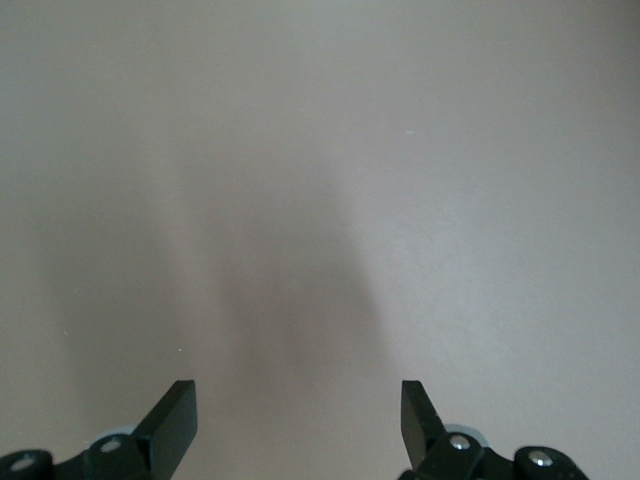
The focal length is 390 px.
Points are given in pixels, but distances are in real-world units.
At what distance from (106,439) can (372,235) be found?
0.847 feet

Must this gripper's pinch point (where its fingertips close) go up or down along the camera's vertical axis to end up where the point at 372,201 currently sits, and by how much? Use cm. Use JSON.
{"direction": "up", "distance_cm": 9.9}

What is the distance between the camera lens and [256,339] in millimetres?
345

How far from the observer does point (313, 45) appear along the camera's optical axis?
351mm

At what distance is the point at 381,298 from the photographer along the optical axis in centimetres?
33.2

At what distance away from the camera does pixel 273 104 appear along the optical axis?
13.93 inches

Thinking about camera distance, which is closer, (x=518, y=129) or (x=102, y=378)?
(x=518, y=129)

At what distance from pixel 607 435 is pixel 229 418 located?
1.013 feet

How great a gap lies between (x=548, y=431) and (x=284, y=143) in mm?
326

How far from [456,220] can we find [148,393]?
0.317 m

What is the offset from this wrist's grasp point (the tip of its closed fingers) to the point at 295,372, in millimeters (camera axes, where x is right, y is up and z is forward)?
(-14, -50, 174)

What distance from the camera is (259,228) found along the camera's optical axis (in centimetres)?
35.0

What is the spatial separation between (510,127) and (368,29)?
0.152m

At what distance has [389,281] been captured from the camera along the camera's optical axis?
13.06 inches

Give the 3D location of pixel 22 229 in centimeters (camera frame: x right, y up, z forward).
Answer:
(-29.9, 1.5, 38.1)

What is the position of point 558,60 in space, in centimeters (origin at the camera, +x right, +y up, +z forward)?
(19.7, 15.4, 32.1)

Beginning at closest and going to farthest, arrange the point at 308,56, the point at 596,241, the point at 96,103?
the point at 596,241
the point at 308,56
the point at 96,103

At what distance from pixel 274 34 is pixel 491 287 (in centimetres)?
29.7

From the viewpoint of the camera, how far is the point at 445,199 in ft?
1.077

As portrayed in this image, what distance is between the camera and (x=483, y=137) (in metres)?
0.327

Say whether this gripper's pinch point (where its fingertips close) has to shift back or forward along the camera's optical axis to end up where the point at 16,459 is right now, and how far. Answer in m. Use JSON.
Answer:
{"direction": "back", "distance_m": 0.066}

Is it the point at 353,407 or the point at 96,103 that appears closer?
the point at 353,407

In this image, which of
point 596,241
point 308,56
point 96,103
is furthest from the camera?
point 96,103

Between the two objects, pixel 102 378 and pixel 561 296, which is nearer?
pixel 561 296

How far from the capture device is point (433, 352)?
323mm

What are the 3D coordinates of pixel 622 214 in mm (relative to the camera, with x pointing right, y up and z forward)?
(240, 24, 308)

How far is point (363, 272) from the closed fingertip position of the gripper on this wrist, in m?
0.181
